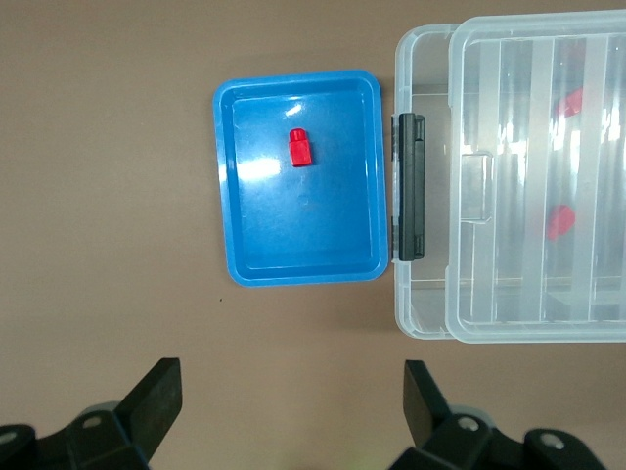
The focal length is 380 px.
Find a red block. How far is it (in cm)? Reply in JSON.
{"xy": [298, 148], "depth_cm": 58.9}
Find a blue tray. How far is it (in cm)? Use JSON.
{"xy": [235, 245], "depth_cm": 62.1}
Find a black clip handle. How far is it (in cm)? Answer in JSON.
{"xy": [411, 187], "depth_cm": 44.5}
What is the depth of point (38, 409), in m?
0.683
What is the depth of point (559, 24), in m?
0.399
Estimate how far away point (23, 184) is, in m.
0.637
